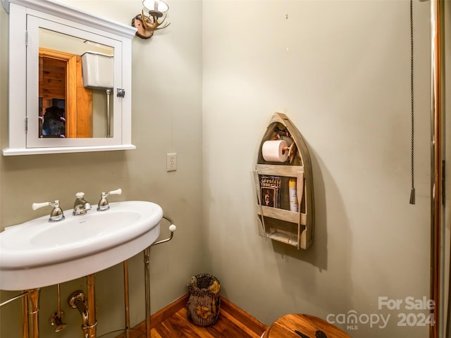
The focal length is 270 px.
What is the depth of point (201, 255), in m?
1.753
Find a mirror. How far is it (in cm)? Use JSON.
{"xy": [74, 86], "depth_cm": 112.7}
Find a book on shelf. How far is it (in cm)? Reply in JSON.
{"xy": [270, 190], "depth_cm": 124.0}
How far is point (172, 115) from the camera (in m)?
1.513
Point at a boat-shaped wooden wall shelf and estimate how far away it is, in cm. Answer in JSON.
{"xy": [279, 189], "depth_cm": 122.4}
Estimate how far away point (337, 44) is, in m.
1.123
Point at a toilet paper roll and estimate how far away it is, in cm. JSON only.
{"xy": [275, 151], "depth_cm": 118.2}
